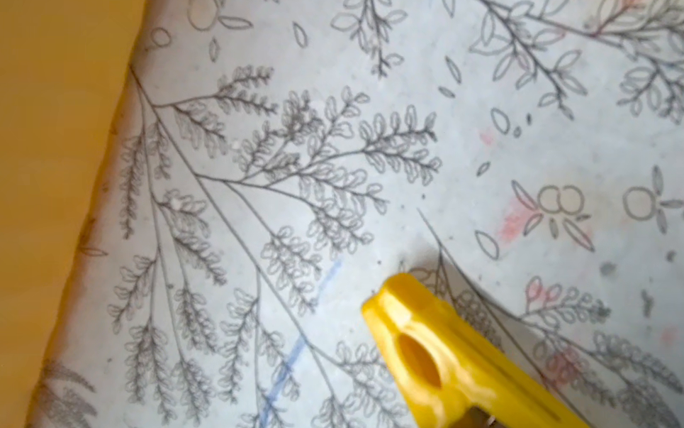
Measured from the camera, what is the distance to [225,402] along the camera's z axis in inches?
5.15

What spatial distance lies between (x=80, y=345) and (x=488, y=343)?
0.12m

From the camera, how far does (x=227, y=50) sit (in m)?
0.12

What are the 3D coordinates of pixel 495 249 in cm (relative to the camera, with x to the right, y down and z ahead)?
(3.2, 0.7, 9.3)

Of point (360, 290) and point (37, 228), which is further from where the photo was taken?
point (37, 228)

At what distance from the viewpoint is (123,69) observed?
5.21 inches

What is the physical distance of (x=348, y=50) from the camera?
0.350ft

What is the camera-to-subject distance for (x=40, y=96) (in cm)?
11.5

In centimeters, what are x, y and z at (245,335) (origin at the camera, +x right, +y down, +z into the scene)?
(-2.1, 2.7, 12.6)

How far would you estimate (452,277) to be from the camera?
0.323 feet

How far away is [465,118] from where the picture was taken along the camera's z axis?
3.72 inches

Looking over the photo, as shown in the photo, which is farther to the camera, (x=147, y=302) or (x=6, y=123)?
(x=147, y=302)

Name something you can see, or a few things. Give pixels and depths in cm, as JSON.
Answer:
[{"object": "yellow clothespin", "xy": [453, 376], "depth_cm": 8.8}]

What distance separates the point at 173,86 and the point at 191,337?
5.8 centimetres

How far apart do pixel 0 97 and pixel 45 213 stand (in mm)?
31

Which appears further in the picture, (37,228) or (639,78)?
(37,228)

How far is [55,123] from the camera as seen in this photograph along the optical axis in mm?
122

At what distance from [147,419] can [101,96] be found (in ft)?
0.25
